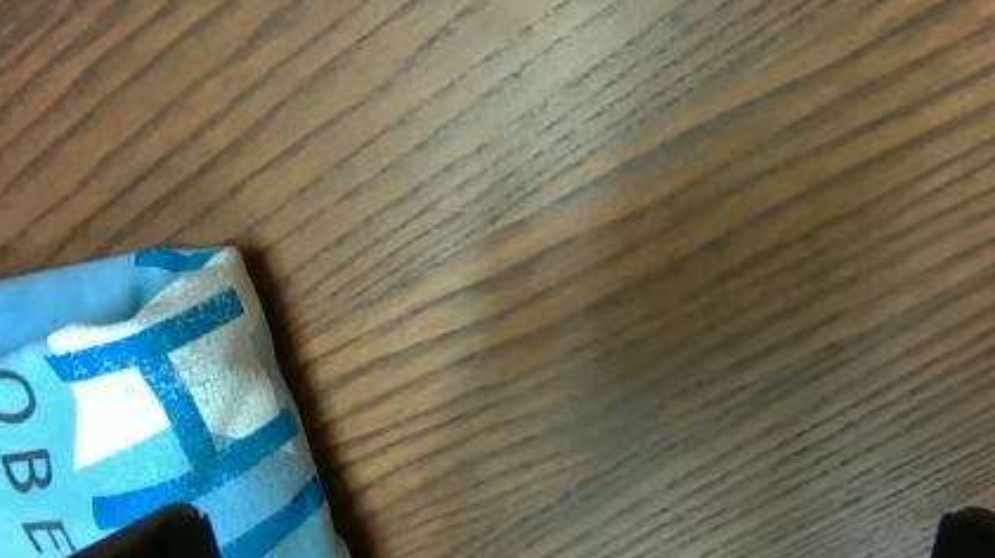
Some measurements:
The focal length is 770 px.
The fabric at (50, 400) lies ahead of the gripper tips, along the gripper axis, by 7.9 cm.
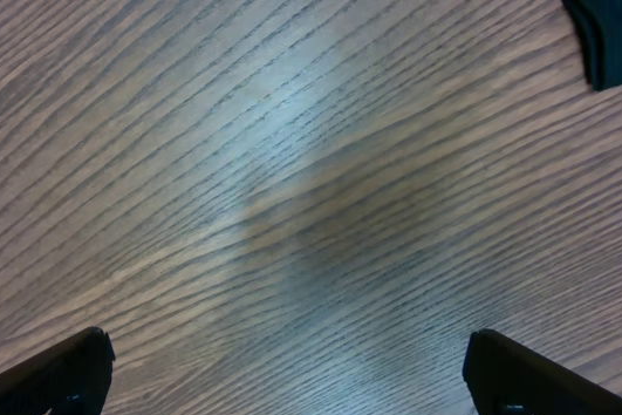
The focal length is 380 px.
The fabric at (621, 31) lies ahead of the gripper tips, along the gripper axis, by 11.8 cm.
